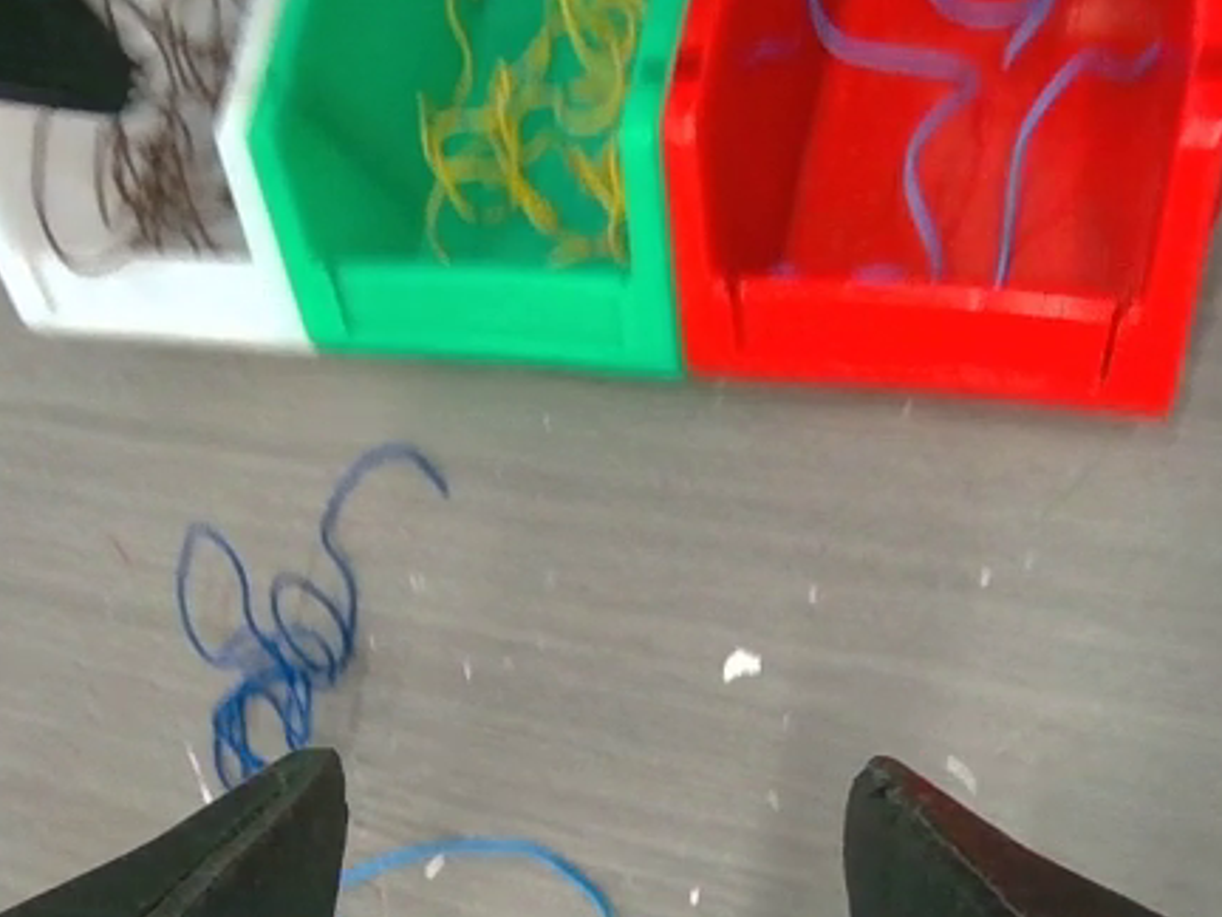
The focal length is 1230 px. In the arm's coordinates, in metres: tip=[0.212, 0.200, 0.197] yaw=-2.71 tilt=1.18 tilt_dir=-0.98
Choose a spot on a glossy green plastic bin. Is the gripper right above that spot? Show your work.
Glossy green plastic bin: at (487, 307)
Going straight down, the gripper lands at: (862, 881)
Gap right in the image ~ -0.084 m
Gap up in the image ~ 0.157 m
Image right, in the arm's axes = (cos(yaw), sin(yaw)) = (cos(-2.71), sin(-2.71)) = (-0.908, -0.418)
Image up, in the arm's axes = (-sin(yaw), cos(yaw)) = (0.418, -0.908)
Move = gap right * image right + gap up * image up = -0.084 * (-0.908, -0.418) + 0.157 * (0.418, -0.908) = (0.142, -0.107) m
Goal = tip + move = (0.212, 0.200) + (0.142, -0.107) = (0.354, 0.093) m
Distance to move = sqrt(0.142**2 + (-0.107)**2) = 0.178 m
Lined up (within 0.02 m)? 0.178 >= 0.02, so no
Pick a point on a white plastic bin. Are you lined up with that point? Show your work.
White plastic bin: at (162, 295)
Going straight down, the gripper lands at: (862, 881)
Gap right in the image ~ -0.197 m
Gap up in the image ~ 0.183 m
Image right, in the arm's axes = (cos(yaw), sin(yaw)) = (cos(-2.71), sin(-2.71)) = (-0.908, -0.418)
Image up, in the arm's axes = (-sin(yaw), cos(yaw)) = (0.418, -0.908)
Move = gap right * image right + gap up * image up = -0.197 * (-0.908, -0.418) + 0.183 * (0.418, -0.908) = (0.255, -0.084) m
Goal = tip + move = (0.212, 0.200) + (0.255, -0.084) = (0.467, 0.116) m
Distance to move = sqrt(0.255**2 + (-0.084)**2) = 0.268 m
Lined up (within 0.02 m)? 0.268 >= 0.02, so no
